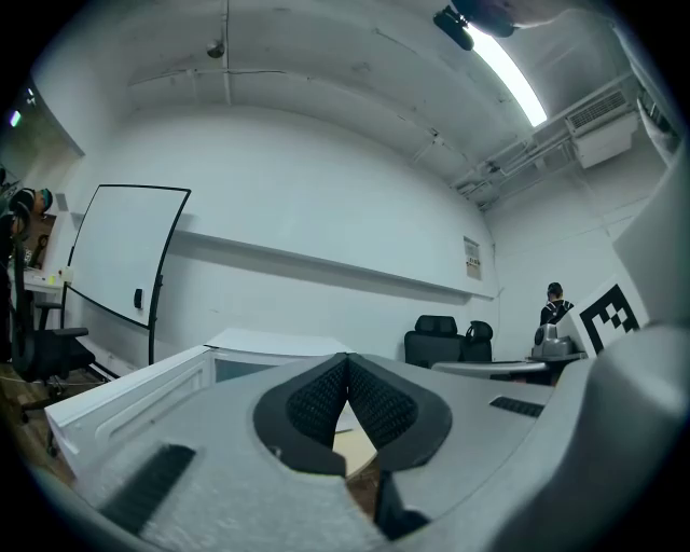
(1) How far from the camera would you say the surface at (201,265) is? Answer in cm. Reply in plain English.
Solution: From the viewpoint of this photo, the surface at (201,265) is 95.3 centimetres away.
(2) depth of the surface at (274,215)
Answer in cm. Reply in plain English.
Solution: From the viewpoint of this photo, the surface at (274,215) is 106.5 centimetres away.
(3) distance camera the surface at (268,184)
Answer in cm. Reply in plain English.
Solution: Seen from the camera, the surface at (268,184) lies at a depth of 108.6 centimetres.
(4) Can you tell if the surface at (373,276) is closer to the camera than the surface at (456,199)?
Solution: yes
